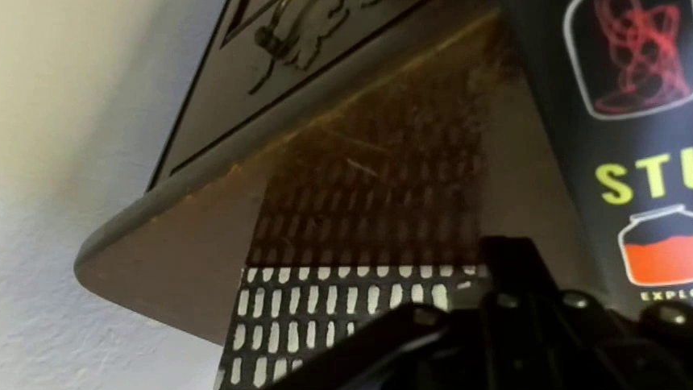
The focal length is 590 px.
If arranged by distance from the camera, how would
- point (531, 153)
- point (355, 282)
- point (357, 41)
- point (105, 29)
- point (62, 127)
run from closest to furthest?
point (531, 153) < point (357, 41) < point (355, 282) < point (62, 127) < point (105, 29)

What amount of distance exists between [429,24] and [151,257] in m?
0.18

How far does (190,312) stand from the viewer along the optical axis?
0.33 m

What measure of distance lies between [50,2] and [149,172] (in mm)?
197

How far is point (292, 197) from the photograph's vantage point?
23.1 cm

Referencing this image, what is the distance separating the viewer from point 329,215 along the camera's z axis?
0.784 feet

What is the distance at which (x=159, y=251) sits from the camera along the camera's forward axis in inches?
10.90

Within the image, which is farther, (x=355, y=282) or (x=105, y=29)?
(x=105, y=29)

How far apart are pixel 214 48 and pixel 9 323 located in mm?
308

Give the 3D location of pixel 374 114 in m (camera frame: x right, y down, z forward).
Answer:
(0.009, -0.025, 0.186)

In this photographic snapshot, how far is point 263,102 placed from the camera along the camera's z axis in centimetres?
26.2

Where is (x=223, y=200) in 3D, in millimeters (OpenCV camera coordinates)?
(-48, 2, 239)

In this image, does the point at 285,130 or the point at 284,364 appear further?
the point at 284,364

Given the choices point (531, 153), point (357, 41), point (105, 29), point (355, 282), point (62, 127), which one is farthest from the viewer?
point (105, 29)

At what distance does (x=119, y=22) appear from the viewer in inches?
27.31

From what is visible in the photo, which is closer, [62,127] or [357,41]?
[357,41]

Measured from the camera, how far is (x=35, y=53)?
60.9cm

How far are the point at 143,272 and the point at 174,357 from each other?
34.6 cm

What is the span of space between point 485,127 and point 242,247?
0.13 meters

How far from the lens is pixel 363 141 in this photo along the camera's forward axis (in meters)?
0.20

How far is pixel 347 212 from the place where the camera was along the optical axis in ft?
0.77

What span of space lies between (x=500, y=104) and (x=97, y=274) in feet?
0.73

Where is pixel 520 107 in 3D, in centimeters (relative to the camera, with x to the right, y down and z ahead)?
(5.3, -2.7, 17.6)
